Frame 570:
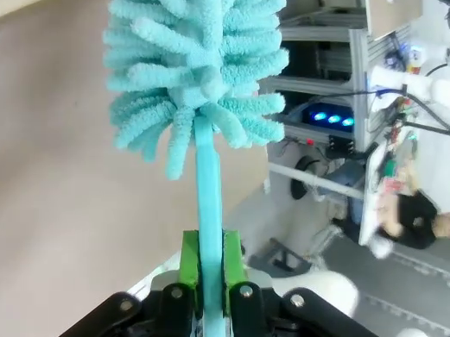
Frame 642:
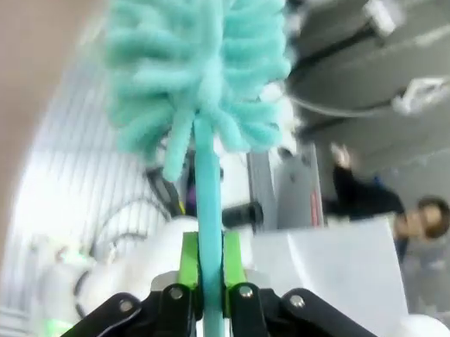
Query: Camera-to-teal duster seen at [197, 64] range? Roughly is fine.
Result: It's about 11 centimeters away.
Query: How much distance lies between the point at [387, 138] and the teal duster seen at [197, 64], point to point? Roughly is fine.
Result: The distance is about 280 centimeters.
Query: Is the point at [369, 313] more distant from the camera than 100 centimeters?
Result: Nope
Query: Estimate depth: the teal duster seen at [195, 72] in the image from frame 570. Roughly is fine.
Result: 10 centimeters, roughly.
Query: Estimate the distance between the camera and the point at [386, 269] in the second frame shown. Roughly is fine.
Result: About 62 centimeters.
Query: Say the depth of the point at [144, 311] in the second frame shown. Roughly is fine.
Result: 10 centimeters.
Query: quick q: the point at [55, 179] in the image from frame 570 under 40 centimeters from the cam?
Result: Yep
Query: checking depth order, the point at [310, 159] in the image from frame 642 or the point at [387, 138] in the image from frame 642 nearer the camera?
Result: The point at [310, 159] in the image from frame 642, I think.
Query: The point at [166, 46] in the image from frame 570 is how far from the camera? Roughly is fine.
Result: 10 centimeters or so.
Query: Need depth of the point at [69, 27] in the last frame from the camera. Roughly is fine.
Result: Maybe 61 centimeters.
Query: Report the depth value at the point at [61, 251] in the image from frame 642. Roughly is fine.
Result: Estimated at 59 centimeters.
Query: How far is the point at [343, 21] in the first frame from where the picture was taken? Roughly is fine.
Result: The camera is 173 centimeters from the point at [343, 21] in the first frame.
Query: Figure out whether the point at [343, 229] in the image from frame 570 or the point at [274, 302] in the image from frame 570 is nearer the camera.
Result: The point at [274, 302] in the image from frame 570.
